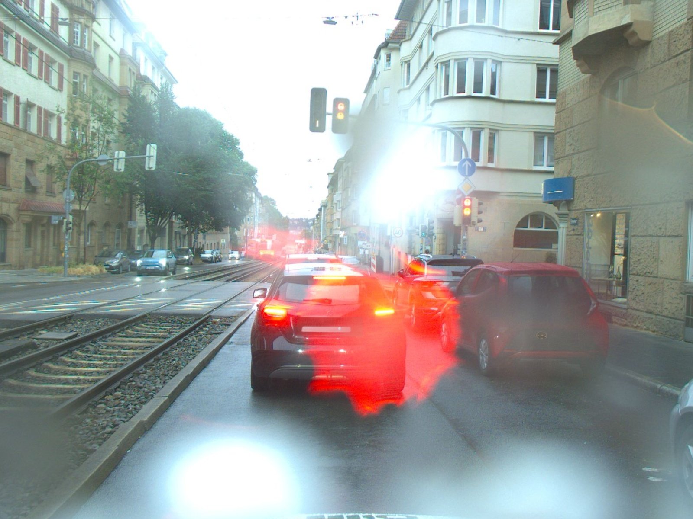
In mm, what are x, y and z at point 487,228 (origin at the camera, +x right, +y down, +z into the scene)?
(6955, -1451, 34679)

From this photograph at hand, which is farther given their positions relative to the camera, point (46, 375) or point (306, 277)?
point (46, 375)

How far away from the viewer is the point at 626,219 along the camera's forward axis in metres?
16.6

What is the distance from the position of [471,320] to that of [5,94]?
3520cm

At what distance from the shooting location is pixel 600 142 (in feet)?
55.5

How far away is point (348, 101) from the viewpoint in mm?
21763

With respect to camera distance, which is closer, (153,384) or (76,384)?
(153,384)

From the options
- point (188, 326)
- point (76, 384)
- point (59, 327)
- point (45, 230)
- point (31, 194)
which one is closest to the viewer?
point (76, 384)

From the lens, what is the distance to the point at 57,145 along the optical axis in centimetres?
3814

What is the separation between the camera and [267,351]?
293 inches

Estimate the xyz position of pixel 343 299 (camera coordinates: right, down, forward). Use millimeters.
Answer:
(-36, 416, 7626)

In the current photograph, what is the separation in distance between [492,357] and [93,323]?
9.53 metres

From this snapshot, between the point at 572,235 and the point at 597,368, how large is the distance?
31.6 ft

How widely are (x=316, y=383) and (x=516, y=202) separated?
28874 mm

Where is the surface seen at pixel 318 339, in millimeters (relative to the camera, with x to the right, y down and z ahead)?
(-304, 825, 7520)

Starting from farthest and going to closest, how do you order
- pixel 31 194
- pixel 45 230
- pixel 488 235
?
pixel 45 230, pixel 31 194, pixel 488 235

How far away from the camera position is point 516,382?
8.87m

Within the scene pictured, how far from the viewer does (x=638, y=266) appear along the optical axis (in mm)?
14713

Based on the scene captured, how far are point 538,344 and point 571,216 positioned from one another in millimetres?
10249

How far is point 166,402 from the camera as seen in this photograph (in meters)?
7.10

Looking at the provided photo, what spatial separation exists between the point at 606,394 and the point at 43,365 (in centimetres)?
737

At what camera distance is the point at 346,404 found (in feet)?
24.6

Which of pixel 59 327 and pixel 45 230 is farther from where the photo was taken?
pixel 45 230
